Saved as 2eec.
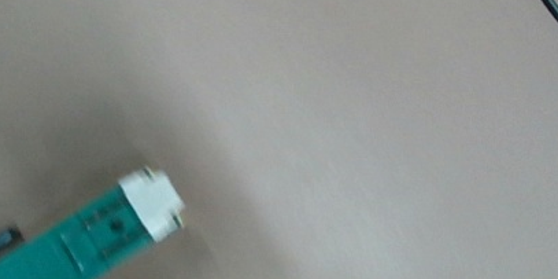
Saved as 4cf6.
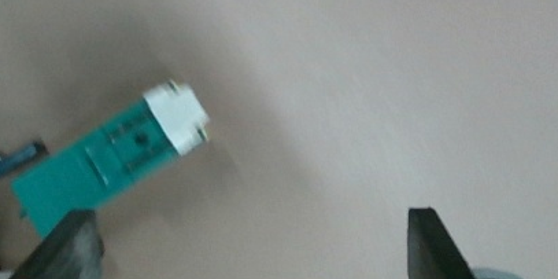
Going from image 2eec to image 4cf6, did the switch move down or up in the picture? Up.
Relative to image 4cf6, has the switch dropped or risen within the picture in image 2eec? Dropped.
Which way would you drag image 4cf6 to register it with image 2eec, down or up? Down.
